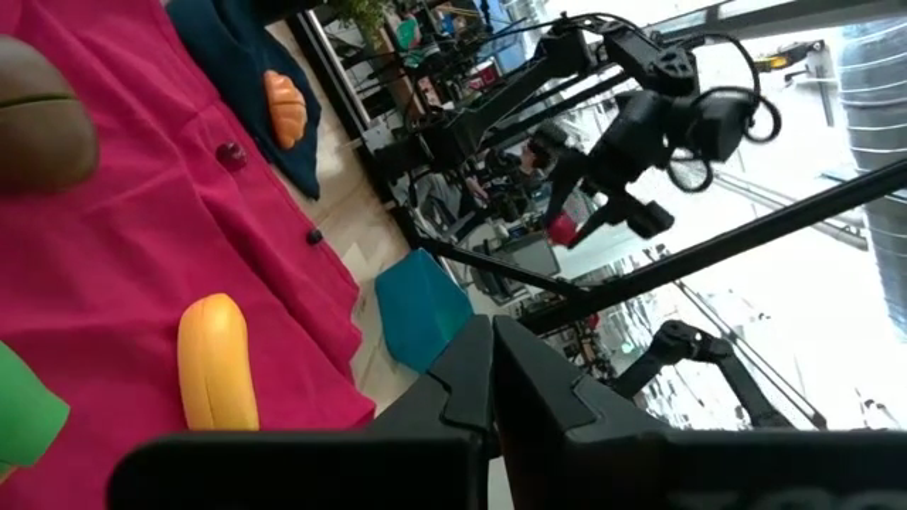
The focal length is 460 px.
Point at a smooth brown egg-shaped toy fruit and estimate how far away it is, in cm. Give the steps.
Location: (48, 135)
Edges: (49, 63), (49, 190)
Size in pixels = 190 - 63 = 127 px
Physical size: about 5.4 cm
Depth = focal length * physical size / size in pixels = 460 * 5.4 / 127 = 19.6 cm
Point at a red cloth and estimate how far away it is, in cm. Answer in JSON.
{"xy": [177, 231], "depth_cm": 27.4}
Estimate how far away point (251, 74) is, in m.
0.42
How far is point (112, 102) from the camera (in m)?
0.26
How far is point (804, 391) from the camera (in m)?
3.75
